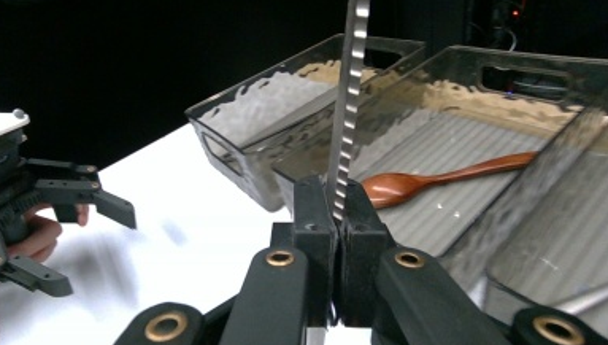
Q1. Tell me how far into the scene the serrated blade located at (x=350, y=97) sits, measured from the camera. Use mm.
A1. 79 mm

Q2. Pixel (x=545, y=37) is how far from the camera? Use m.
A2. 1.551 m

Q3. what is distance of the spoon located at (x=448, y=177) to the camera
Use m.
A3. 0.321 m

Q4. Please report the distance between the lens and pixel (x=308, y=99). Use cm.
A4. 52.1 cm

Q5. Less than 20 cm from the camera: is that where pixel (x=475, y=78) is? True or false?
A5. false

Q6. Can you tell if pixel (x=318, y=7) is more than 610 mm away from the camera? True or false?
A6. true

